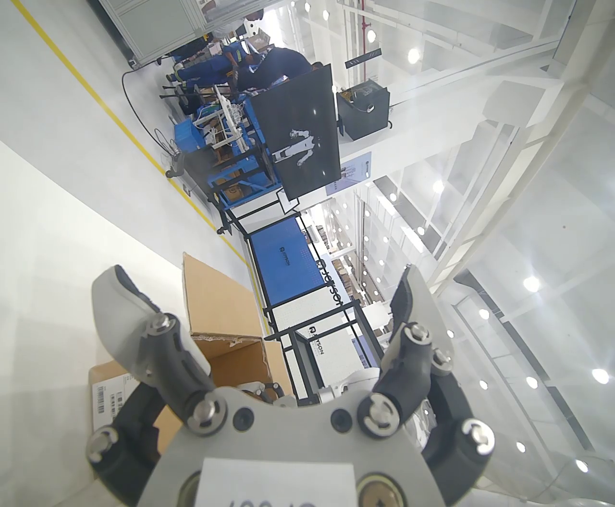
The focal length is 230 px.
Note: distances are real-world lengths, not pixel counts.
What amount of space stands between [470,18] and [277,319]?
802.4 centimetres

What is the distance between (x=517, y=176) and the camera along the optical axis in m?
5.090

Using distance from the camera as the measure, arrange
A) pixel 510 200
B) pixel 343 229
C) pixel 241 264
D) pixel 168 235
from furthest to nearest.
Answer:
1. pixel 343 229
2. pixel 510 200
3. pixel 241 264
4. pixel 168 235

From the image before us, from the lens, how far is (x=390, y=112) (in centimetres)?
364.0

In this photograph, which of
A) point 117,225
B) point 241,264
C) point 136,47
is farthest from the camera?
point 241,264

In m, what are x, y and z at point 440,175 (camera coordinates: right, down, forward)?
(4.404, -2.474, 6.749)

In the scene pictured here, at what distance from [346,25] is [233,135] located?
7168 millimetres

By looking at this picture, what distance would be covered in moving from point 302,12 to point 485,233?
8361mm

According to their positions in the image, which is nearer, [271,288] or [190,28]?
[190,28]

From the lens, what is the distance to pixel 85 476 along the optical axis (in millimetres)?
226

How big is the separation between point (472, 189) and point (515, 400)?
7871mm

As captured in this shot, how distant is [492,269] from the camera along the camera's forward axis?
7.510 meters

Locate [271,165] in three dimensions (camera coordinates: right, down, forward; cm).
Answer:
(-27.2, -112.7, 279.4)

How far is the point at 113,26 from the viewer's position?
86.75 inches

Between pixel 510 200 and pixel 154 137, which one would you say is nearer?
pixel 154 137

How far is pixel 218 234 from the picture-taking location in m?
3.007

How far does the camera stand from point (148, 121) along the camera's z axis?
228.8 centimetres

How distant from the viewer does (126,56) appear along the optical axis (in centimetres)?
228.4

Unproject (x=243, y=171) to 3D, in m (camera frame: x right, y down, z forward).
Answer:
(-0.681, -1.164, 3.076)

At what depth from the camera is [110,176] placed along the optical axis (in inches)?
56.21

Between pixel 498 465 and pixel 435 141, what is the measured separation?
12.011 metres

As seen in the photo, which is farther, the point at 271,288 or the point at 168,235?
the point at 271,288

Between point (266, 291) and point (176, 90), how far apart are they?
3249 millimetres
